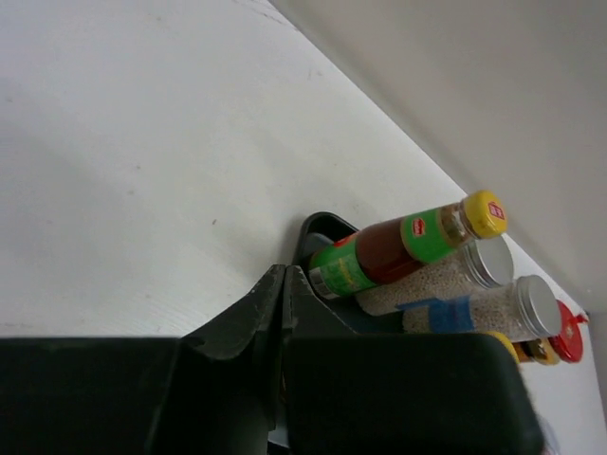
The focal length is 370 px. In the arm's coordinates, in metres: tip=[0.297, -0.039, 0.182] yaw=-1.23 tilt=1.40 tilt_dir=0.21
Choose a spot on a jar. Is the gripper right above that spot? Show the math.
Jar: pixel (481, 265)
Where the gripper would land: (151, 340)
Offset right in the picture ≈ 0.206 m
Offset up in the picture ≈ 0.058 m
Picture right, in the arm's axes = (cos(yaw), sin(yaw)) = (cos(-1.23), sin(-1.23)) = (0.334, -0.942)
Picture up, in the arm's axes = (-sin(yaw), cos(yaw)) = (0.942, 0.334)
Move = offset right × picture right + offset up × picture up = 0.206 × (0.334, -0.942) + 0.058 × (0.942, 0.334) = (0.123, -0.175) m
New position = tip + move = (0.297, -0.039) + (0.123, -0.175) = (0.420, -0.214) m
Distance to move = √(0.123² + (-0.175)²) = 0.214 m
Lined up (within 0.02 m)? 0.214 ≥ 0.02, so no
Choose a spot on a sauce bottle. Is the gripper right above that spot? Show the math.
Sauce bottle: pixel (393, 248)
Where the gripper would land: (151, 340)
Offset right in the picture ≈ 0.136 m
Offset up in the picture ≈ 0.066 m
Picture right, in the arm's axes = (cos(yaw), sin(yaw)) = (cos(-1.23), sin(-1.23)) = (0.334, -0.942)
Picture up, in the arm's axes = (-sin(yaw), cos(yaw)) = (0.942, 0.334)
Move = offset right × picture right + offset up × picture up = 0.136 × (0.334, -0.942) + 0.066 × (0.942, 0.334) = (0.108, -0.106) m
New position = tip + move = (0.297, -0.039) + (0.108, -0.106) = (0.405, -0.145) m
Distance to move = √(0.108² + (-0.106)²) = 0.151 m
Lined up (within 0.02 m)? 0.151 ≥ 0.02, so no
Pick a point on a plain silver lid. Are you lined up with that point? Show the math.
Plain silver lid: pixel (538, 305)
Where the gripper would land: (151, 340)
Offset right in the picture ≈ 0.292 m
Offset up in the picture ≈ 0.039 m
Picture right, in the arm's axes = (cos(yaw), sin(yaw)) = (cos(-1.23), sin(-1.23)) = (0.334, -0.942)
Picture up, in the arm's axes = (-sin(yaw), cos(yaw)) = (0.942, 0.334)
Move = offset right × picture right + offset up × picture up = 0.292 × (0.334, -0.942) + 0.039 × (0.942, 0.334) = (0.134, -0.262) m
New position = tip + move = (0.297, -0.039) + (0.134, -0.262) = (0.431, -0.301) m
Distance to move = √(0.134² + (-0.262)²) = 0.294 m
Lined up (within 0.02 m)? 0.294 ≥ 0.02, so no
